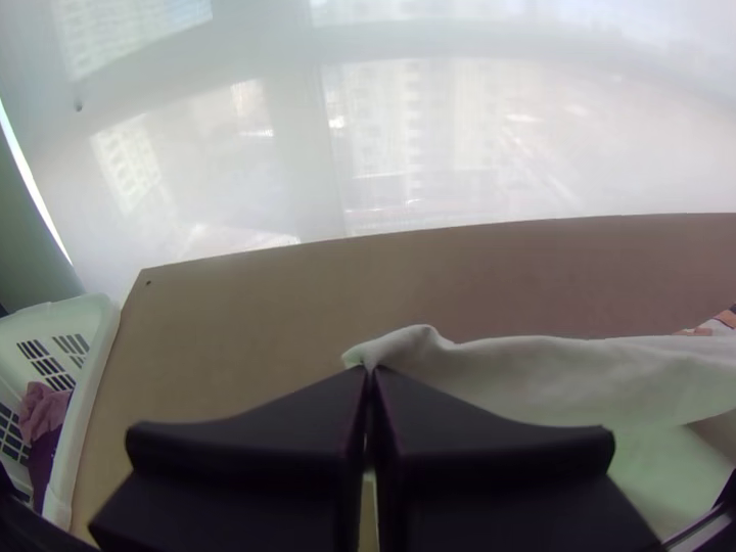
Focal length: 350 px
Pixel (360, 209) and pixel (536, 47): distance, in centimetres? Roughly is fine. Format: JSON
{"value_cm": 37}
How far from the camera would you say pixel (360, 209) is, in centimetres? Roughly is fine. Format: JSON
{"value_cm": 55}
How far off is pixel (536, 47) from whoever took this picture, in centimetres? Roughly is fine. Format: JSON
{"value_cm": 38}
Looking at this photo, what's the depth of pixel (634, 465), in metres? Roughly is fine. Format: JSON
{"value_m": 0.15}
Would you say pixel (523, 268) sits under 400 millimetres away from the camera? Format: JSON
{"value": true}
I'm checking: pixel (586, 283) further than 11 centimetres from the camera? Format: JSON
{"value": true}
